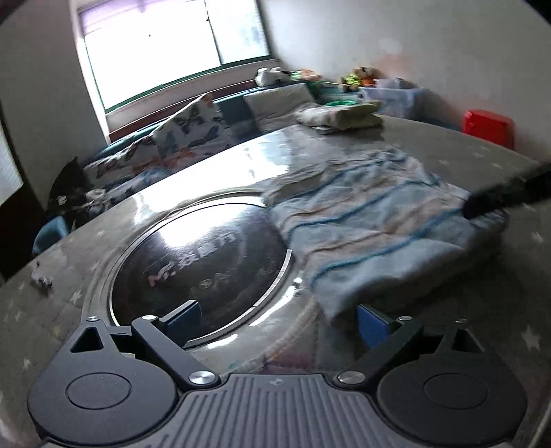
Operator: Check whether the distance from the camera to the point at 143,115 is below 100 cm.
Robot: No.
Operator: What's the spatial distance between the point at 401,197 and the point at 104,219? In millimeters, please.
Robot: 539 mm.
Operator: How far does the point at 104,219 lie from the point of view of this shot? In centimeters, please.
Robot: 45.4 cm.
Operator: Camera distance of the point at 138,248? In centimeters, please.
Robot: 32.8 cm.
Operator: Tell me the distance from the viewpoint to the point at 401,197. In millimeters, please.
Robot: 234 mm.
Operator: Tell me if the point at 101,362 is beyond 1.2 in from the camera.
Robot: Yes.
